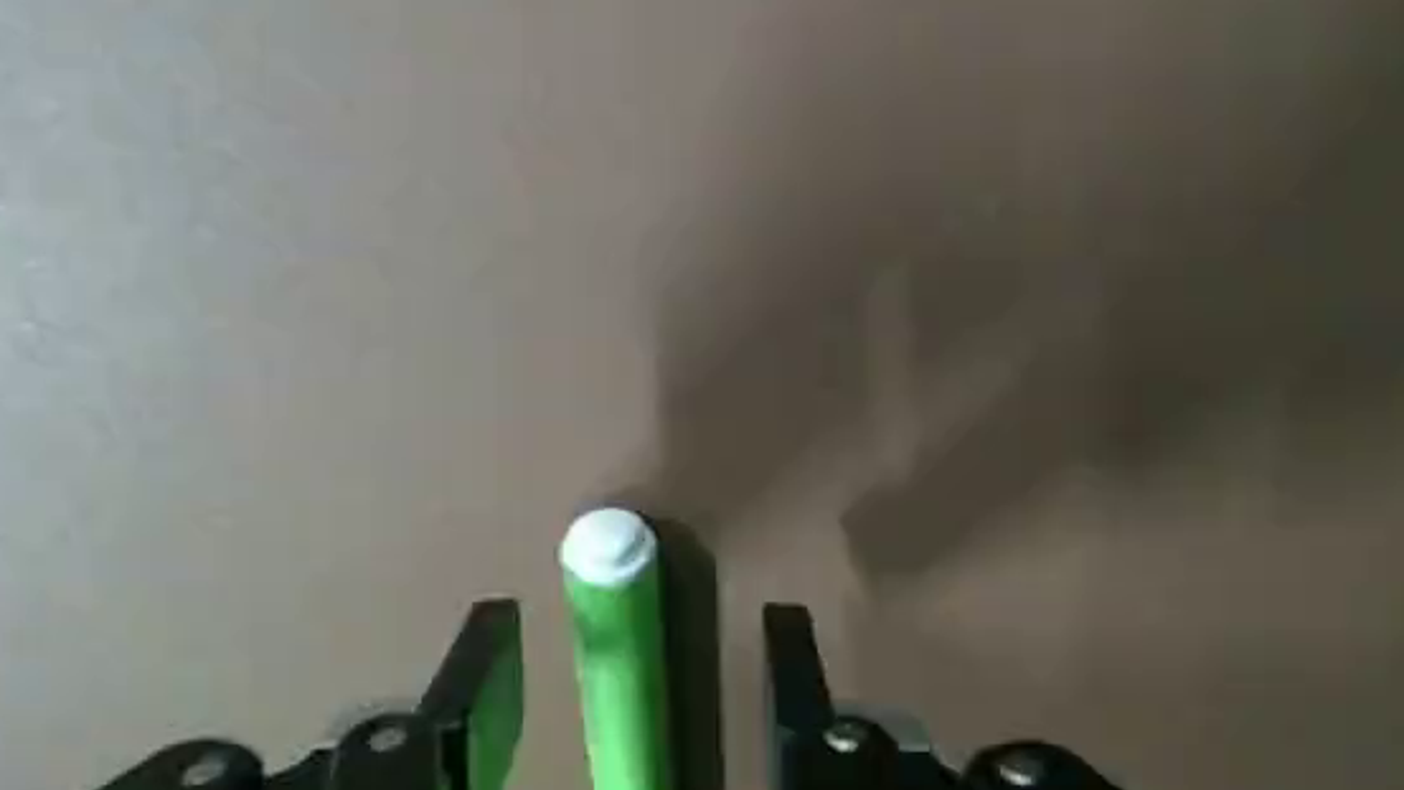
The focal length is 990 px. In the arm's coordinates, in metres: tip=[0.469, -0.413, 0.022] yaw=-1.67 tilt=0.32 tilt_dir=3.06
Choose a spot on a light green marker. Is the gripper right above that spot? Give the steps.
Light green marker: at (625, 704)
Where the gripper would land: (646, 620)
Offset right in the picture: about -0.004 m
Offset up in the picture: about -0.018 m
Picture right, in the arm's axes = (cos(yaw), sin(yaw)) = (cos(-1.67), sin(-1.67)) = (-0.099, -0.995)
Picture up, in the arm's axes = (-sin(yaw), cos(yaw)) = (0.995, -0.099)
Move = offset right * picture right + offset up * picture up = -0.004 * (-0.099, -0.995) + (-0.018) * (0.995, -0.099) = (-0.018, 0.006) m
Target = tip + move = (0.469, -0.413) + (-0.018, 0.006) = (0.451, -0.407) m
Distance to move = sqrt((-0.018)^2 + 0.006^2) = 0.019 m
Lined up (within 0.02 m)? 0.019 < 0.02, so yes
